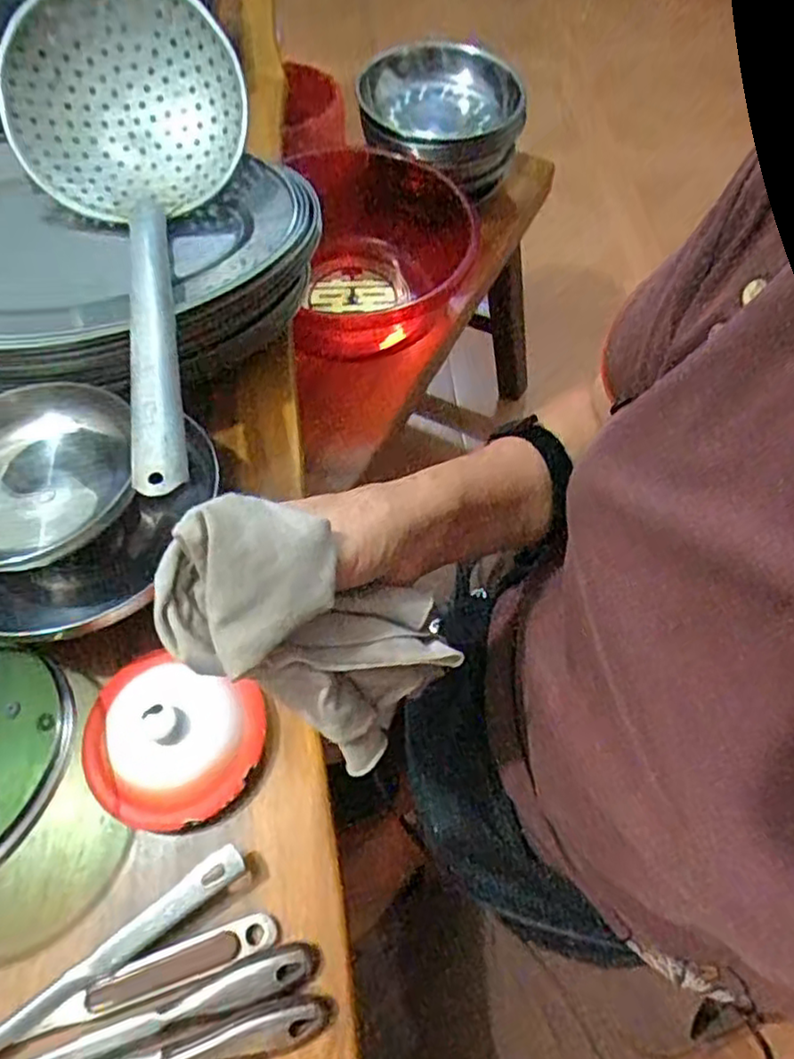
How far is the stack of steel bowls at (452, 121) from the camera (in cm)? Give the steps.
Opposite edges: (359, 73), (514, 156)
True size: about 24.9 cm
Size in the image = sqrt((514 - 359)^2 + (156 - 73)^2) = 176 px
Focal length: about 700 px
Distance = focal length * true size / size in the image = 700 * 24.9 / 176 = 99.0 cm
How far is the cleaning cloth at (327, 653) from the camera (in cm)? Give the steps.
Opposite edges: (179, 520), (426, 686)
True size: about 13.4 cm
Size in the image = sqrt((426 - 179)^2 + (686 - 520)^2) = 298 px
Distance = focal length * true size / size in the image = 700 * 13.4 / 298 = 31.5 cm
